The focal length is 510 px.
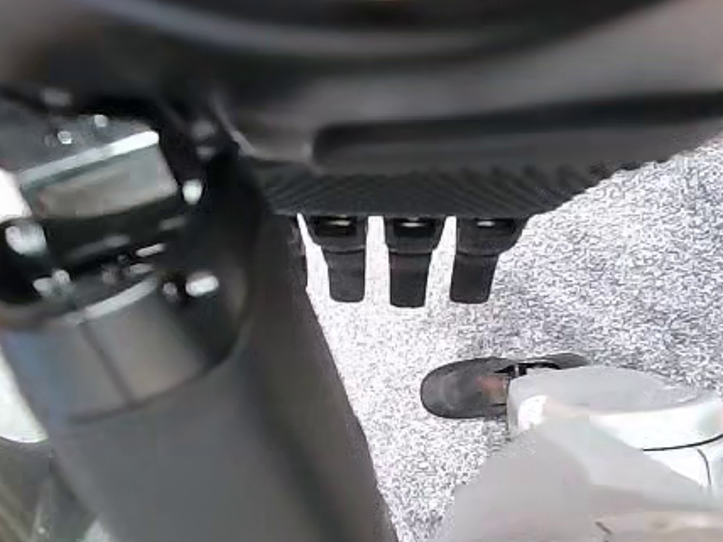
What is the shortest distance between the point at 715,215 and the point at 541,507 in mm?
542

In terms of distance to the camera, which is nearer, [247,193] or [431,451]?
[247,193]

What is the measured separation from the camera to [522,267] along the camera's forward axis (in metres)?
0.604

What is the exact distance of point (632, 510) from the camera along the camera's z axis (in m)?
0.169

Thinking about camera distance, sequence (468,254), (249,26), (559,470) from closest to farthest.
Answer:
(249,26) → (468,254) → (559,470)

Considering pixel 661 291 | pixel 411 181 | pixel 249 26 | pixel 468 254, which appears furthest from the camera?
pixel 661 291

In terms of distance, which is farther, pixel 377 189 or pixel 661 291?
pixel 661 291

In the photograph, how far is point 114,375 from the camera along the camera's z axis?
0.183ft

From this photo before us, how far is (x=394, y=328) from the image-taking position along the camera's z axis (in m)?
0.625

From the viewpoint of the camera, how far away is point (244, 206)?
0.210 feet

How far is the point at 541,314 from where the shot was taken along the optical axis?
59.2 centimetres

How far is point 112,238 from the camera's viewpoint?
0.188 feet

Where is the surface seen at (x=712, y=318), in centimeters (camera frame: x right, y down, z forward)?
(39.2, 5.3, 56.4)

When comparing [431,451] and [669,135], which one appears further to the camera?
[431,451]

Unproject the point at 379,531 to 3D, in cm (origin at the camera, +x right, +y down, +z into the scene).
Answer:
(0.3, 5.1, 9.4)

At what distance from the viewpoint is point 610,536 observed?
0.508ft

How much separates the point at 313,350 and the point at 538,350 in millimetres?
558

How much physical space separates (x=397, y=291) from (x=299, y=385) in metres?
0.096

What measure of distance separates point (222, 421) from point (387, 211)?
42 millimetres

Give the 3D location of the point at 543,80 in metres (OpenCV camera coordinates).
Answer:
(0.020, -0.020, 0.058)

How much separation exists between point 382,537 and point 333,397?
1.47 inches

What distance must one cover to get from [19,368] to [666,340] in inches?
25.18

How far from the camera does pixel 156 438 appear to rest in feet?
0.195
